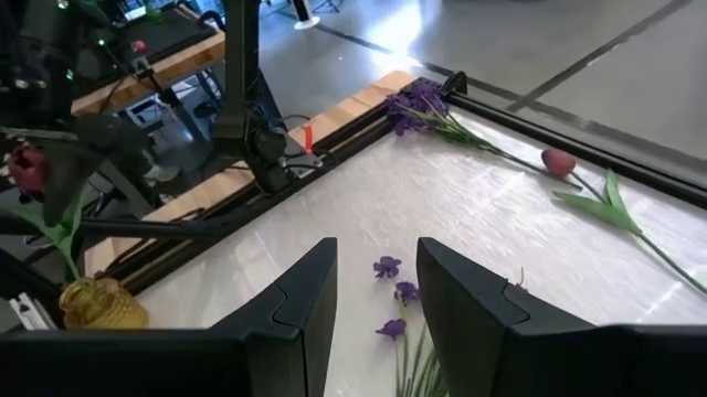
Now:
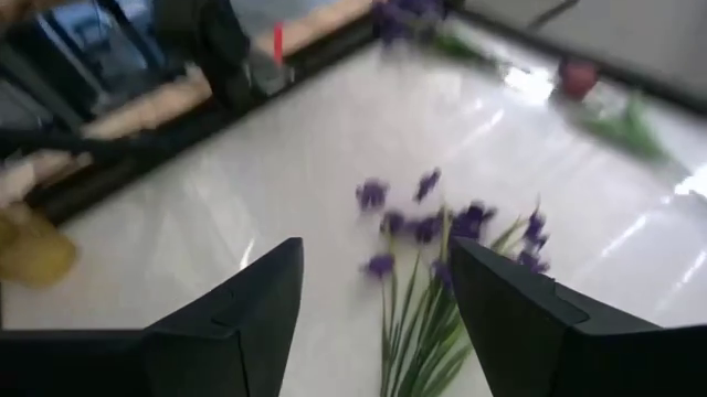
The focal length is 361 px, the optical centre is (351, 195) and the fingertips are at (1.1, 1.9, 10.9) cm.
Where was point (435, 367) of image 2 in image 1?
out of view
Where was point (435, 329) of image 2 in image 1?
[438, 382]
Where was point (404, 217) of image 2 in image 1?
[414, 287]
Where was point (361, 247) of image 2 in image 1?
[378, 313]
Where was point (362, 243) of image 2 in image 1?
[379, 309]
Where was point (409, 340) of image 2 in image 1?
[418, 392]
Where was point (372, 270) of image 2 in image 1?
[387, 333]
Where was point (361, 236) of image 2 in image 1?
[378, 304]
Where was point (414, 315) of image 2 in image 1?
[423, 371]
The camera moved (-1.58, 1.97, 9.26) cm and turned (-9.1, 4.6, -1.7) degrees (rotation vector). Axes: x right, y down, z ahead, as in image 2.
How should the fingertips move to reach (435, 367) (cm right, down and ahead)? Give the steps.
Match in image 1: out of view, so can't triangulate
Depth ≈ 27.9 cm
Right of the camera ≈ 6.6 cm
Down from the camera ≈ 13.5 cm
From the fingertips = (right, down, depth) - fingertips = (6.6, 13.5, 27.9) - (1.1, 1.9, 10.9) = (5.5, 11.6, 17.0) cm
Would closing now pinch that exact spot? no
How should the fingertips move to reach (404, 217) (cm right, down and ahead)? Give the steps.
Match in image 1: (414, 287)
Lens distortion: small
Without the rotation = (414, 287) rotated by (9.1, -4.6, 1.7) degrees = (381, 229)
Shift in x = 381 - 404 = -23 px
Pixels from centre = 381 - 351 = 30 px
Depth = (focal length * move right - pixels from centre * move ahead) / shift = (361 * (-1.58) - 30 * 9.26) / (-23) = (-570.38 - 277.8) / (-23) = -848.18 / (-23) = 36.9 cm
Right of the camera = (x - centre x) * depth / focal length = (404 - 351) * 36.9 / 361 = 5.4 cm
Down from the camera = (y - centre y) * depth / focal length = (217 - 195) * 36.9 / 361 = 2.2 cm
From the fingertips = (right, down, depth) - fingertips = (5.4, 2.2, 36.9) - (1.1, 1.9, 10.9) = (4.3, 0.3, 26.0) cm
Would closing now pinch that exact spot? no
